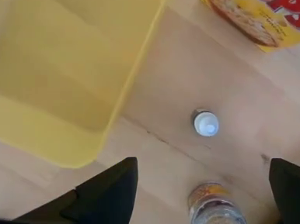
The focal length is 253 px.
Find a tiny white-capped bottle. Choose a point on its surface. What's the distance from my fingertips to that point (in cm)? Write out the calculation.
Where the fingertips would meet: at (207, 169), depth ~ 10.9 cm
Tiny white-capped bottle: at (205, 126), depth ~ 17.7 cm
Ahead = object depth - fingertip depth = 17.7 - 10.9 = 6.8 cm
Right of the fingertips ~ 0.5 cm
Down from the fingertips ~ -1.9 cm
Total distance = sqrt(ahead**2 + right**2 + down**2) = sqrt(6.8**2 + 0.5**2 + (-1.9)**2) = 7.1 cm
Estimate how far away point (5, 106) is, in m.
0.21
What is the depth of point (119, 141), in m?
0.22
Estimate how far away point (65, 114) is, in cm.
21.0
